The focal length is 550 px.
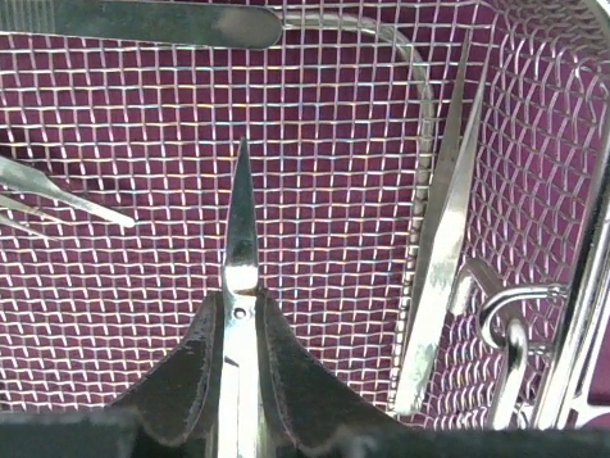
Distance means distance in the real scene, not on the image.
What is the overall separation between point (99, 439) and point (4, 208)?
15.9 centimetres

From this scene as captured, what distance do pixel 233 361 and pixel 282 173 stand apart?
82 millimetres

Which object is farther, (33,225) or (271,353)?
(33,225)

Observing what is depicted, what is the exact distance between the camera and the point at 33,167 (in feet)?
0.522

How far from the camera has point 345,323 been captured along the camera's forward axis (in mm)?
193

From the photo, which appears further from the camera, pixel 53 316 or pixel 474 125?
pixel 53 316

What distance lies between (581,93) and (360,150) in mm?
66

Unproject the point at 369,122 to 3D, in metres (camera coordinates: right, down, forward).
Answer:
(0.018, -0.031, 0.163)

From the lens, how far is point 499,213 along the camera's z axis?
15.6 cm

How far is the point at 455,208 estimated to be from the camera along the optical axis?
0.168 meters

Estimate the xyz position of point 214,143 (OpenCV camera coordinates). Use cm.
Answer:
(-2.7, -2.5, 16.3)

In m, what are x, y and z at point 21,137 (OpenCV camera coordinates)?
(-0.085, -0.027, 0.158)

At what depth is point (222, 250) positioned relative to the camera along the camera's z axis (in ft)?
0.583

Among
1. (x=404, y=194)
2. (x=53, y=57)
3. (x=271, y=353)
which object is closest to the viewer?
(x=271, y=353)

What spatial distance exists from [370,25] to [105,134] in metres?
0.082

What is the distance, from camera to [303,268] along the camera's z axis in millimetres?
184

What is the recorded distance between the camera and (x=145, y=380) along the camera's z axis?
8.8 centimetres

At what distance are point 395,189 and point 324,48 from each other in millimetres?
47

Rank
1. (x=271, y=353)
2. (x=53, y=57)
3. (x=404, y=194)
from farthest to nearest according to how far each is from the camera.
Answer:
(x=404, y=194) > (x=53, y=57) > (x=271, y=353)

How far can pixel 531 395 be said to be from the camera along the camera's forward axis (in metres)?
0.132

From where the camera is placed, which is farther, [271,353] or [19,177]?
[19,177]

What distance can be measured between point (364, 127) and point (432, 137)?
0.81 inches

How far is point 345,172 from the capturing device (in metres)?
0.170
